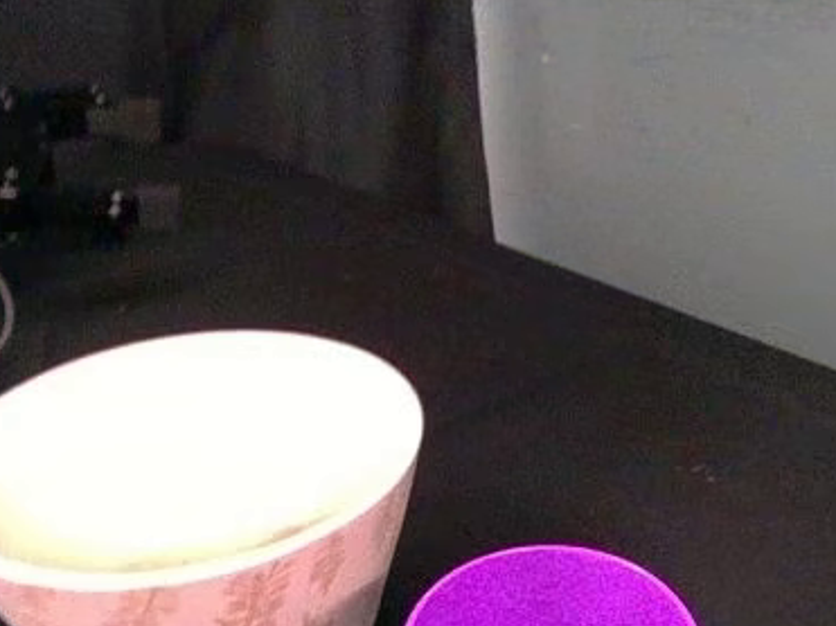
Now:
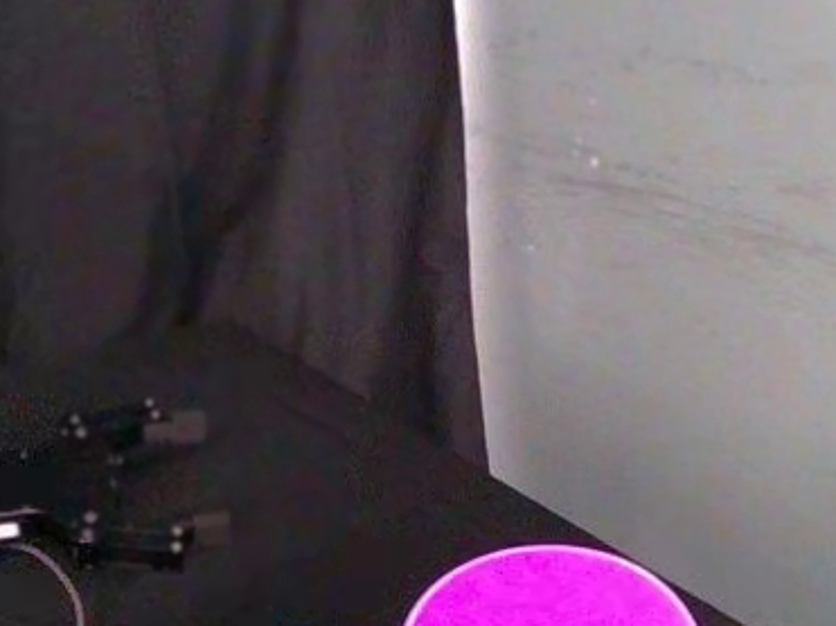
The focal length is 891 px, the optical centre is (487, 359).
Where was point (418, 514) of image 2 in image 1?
[416, 272]
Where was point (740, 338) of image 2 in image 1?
[779, 122]
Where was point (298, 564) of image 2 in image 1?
[279, 312]
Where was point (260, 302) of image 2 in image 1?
[252, 124]
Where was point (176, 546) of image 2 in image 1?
[114, 210]
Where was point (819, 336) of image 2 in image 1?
out of view
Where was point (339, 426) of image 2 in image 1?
[332, 210]
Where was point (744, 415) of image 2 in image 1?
[784, 211]
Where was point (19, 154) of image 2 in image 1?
out of view
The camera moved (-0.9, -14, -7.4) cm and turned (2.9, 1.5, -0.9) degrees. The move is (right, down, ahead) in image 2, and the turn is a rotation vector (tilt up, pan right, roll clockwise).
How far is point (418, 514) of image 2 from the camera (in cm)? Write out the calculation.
Same point in image 1: (416, 272)
Lens distortion: small
Corrected for the turn = (416, 272) rotated by (-2.9, -1.5, 0.9) degrees = (394, 316)
Shift in y = 316 - 514 = -198 px
Pixels from centre = 316 - 359 = -43 px
Depth = (focal length * move down - pixels from centre * move ahead) / shift = (891 * (-14) - (-43) * (-7.4)) / (-198) = (-12474 - 318.2) / (-198) = -12792.2 / (-198) = 64.6 cm
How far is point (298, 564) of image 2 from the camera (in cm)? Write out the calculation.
Same point in image 1: (279, 312)
Lens distortion: small
Corrected for the turn = (279, 312) rotated by (-2.9, -1.5, 0.9) degrees = (255, 354)
Shift in y = 354 - 564 = -210 px
Pixels from centre = 354 - 359 = -5 px
Depth = (focal length * move down - pixels from centre * move ahead) / shift = (891 * (-14) - (-5) * (-7.4)) / (-210) = (-12474 - 37) / (-210) = -12511 / (-210) = 59.6 cm
